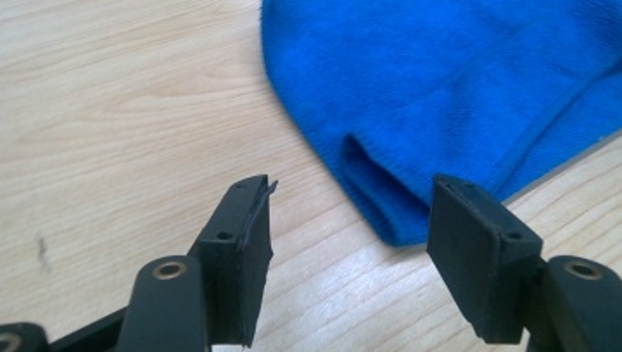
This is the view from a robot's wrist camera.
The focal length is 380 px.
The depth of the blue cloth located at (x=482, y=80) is 19.4cm.
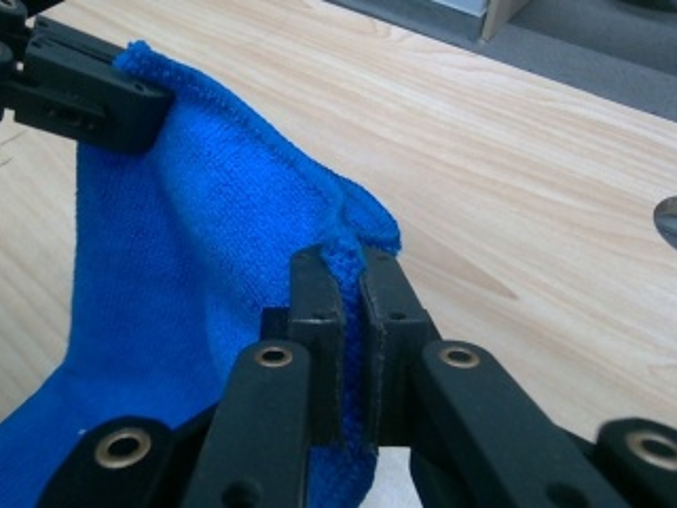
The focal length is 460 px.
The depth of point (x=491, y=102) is 33.7cm.
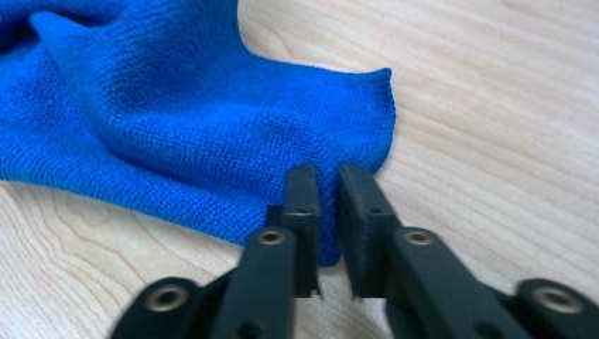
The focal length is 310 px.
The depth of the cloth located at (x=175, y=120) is 10.2cm.
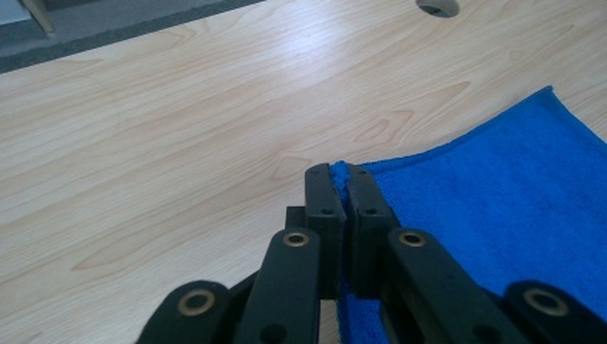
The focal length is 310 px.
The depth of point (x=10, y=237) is 18.0cm.
